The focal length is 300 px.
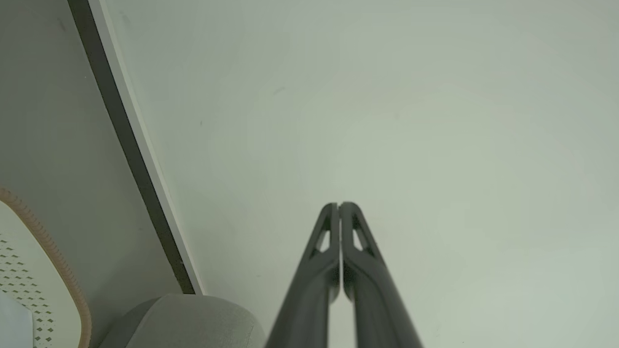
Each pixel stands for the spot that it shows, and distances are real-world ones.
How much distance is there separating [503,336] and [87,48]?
1.417 metres

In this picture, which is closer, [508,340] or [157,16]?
[157,16]

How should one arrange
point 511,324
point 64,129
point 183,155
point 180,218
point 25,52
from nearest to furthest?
point 25,52, point 64,129, point 183,155, point 180,218, point 511,324

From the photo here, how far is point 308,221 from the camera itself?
78.4 centimetres

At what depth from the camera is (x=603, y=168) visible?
62.2 centimetres

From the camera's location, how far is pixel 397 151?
0.660 m

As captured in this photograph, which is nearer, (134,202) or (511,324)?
(134,202)

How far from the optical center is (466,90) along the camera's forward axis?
0.580 meters

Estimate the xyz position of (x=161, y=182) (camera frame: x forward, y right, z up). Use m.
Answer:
(0.756, -0.358, -0.021)

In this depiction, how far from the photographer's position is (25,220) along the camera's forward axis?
35.7 cm

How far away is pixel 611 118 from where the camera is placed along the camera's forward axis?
0.567 meters

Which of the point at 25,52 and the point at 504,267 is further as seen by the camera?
the point at 504,267

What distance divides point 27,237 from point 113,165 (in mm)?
354

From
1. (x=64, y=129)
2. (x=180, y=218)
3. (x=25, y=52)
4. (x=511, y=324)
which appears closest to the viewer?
(x=25, y=52)

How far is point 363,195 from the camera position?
28.55 inches

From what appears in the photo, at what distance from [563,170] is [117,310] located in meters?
1.081

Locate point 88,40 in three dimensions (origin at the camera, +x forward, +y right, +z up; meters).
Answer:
(0.605, -0.426, 0.258)

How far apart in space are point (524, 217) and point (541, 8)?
1.567 ft

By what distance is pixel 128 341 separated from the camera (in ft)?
1.922

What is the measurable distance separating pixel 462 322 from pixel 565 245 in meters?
0.406

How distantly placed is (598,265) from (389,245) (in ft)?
2.022

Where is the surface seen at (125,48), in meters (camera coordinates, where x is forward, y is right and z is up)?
(0.611, -0.357, 0.244)

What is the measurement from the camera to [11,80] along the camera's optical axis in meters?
0.480
